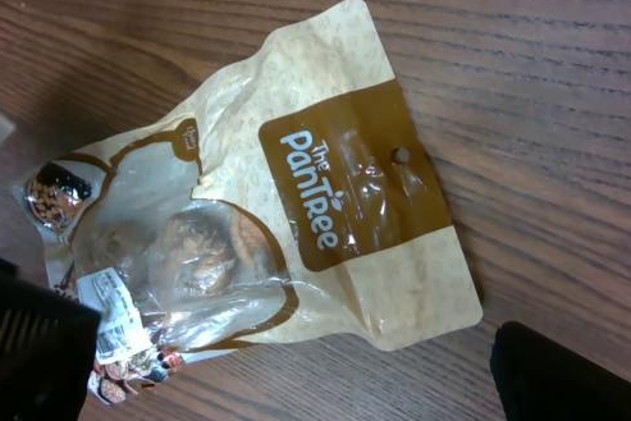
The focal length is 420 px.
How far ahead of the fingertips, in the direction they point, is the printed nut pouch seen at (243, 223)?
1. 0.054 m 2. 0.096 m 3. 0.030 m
2
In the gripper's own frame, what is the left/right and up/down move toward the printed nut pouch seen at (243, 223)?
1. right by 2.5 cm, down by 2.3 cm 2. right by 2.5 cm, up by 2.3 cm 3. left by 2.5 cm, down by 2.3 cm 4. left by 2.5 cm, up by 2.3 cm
3
